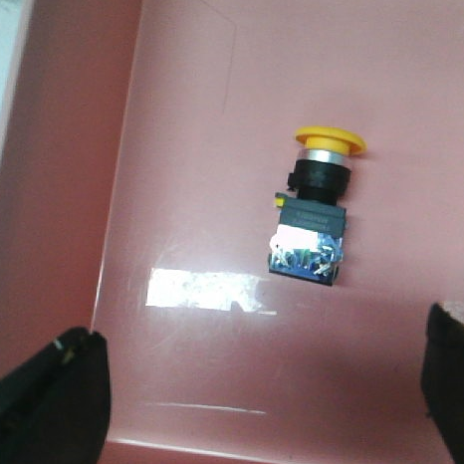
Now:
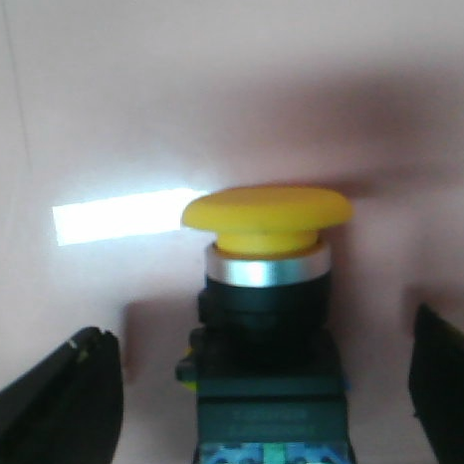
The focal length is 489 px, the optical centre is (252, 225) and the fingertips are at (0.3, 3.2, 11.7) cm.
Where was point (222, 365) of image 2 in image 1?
[296, 195]
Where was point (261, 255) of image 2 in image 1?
[325, 149]
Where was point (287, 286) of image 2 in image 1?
[333, 164]
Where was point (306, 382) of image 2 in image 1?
[330, 208]
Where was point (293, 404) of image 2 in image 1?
[323, 216]
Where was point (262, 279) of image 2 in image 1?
[323, 158]
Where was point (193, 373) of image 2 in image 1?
[283, 195]
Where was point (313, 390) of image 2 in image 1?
[332, 213]
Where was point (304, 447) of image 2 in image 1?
[323, 236]
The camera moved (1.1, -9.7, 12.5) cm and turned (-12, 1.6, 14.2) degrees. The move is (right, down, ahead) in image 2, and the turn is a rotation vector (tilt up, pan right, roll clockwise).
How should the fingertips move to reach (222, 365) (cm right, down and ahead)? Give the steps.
Match in image 1: (296, 195)
Lens distortion: small
Corrected for the turn = (296, 195) rotated by (12, -1.6, -14.2) degrees = (262, 82)
Parallax in y = 82 - 365 = -283 px
Pixels from centre = 82 - 225 = -143 px
Depth = (focal length × move down - pixels from centre × move ahead) / parallax = (489 × (-9.7) - (-143) × 12.5) / (-283) = (-4743.3 - (-1787.5)) / (-283) = -2955.8 / (-283) = 10.4 cm
Right of the camera = (x - centre x) × depth / focal length = (222 - 252) × 10.4 / 489 = -0.6 cm
Down from the camera = (y - centre y) × depth / focal length = (365 - 225) × 10.4 / 489 = 3.0 cm
From the fingertips = (right, down, depth) - fingertips = (-0.6, 3.0, 10.4) - (0.3, 3.2, 11.7) = (-0.9, -0.2, -1.3) cm
Between the fingers? yes
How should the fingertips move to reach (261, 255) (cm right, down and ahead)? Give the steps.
Match in image 1: (325, 149)
Lens distortion: small
Corrected for the turn = (325, 149) rotated by (12, -1.6, -14.2) degrees = (280, 25)
Parallax in y = 25 - 255 = -230 px
Pixels from centre = 25 - 225 = -200 px
Depth = (focal length × move down - pixels from centre × move ahead) / parallax = (489 × (-9.7) - (-200) × 12.5) / (-230) = (-4743.3 - (-2500)) / (-230) = -2243.3 / (-230) = 9.8 cm
Right of the camera = (x - centre x) × depth / focal length = (261 - 252) × 9.8 / 489 = 0.2 cm
Down from the camera = (y - centre y) × depth / focal length = (255 - 225) × 9.8 / 489 = 0.6 cm
From the fingertips = (right, down, depth) - fingertips = (0.2, 0.6, 9.8) - (0.3, 3.2, 11.7) = (-0.1, -2.6, -1.9) cm
Between the fingers? no
